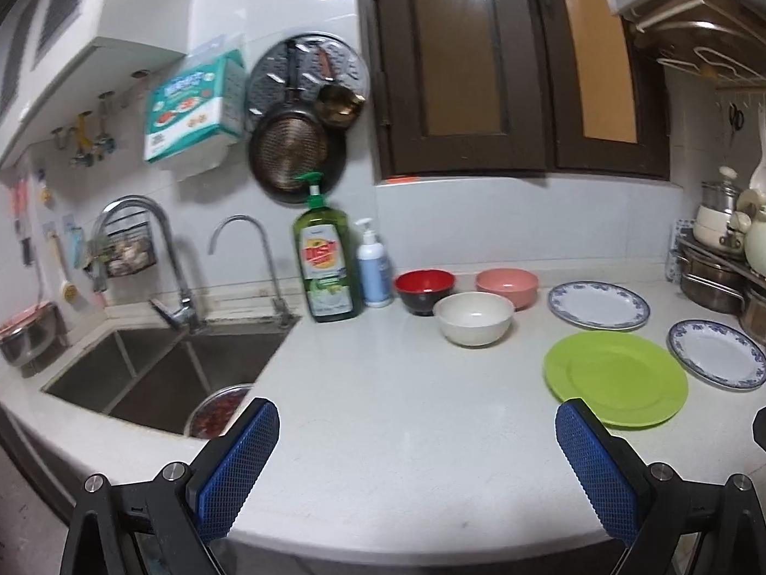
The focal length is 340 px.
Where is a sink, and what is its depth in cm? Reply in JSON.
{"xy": [165, 377], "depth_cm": 58.9}
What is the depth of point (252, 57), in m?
0.51
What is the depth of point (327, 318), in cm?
63.1
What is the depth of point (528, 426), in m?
0.35
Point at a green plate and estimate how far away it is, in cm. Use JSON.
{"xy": [616, 378], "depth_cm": 39.1}
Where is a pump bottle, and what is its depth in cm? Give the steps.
Pixel: (373, 267)
Edges: (369, 219), (380, 307)
Span in the image = sqrt((380 - 369)^2 + (307 - 219)^2) = 89 px
Physical span: about 18.2 cm
Depth = focal length * physical span / span in the image = 340 * 18.2 / 89 = 69.5 cm
